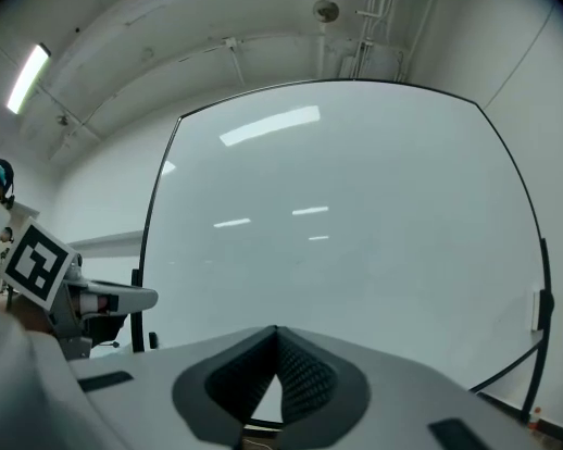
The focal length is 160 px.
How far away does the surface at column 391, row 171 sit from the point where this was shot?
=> Approximately 26.3 centimetres.
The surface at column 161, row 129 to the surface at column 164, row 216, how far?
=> That's roughly 146.1 centimetres.
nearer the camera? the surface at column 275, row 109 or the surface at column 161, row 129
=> I'd say the surface at column 275, row 109.
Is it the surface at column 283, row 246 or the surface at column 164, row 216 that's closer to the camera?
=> That would be the surface at column 283, row 246.
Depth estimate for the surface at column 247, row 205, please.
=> Depth: 31.8 centimetres.
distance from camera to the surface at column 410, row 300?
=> I'd estimate 19.9 centimetres.
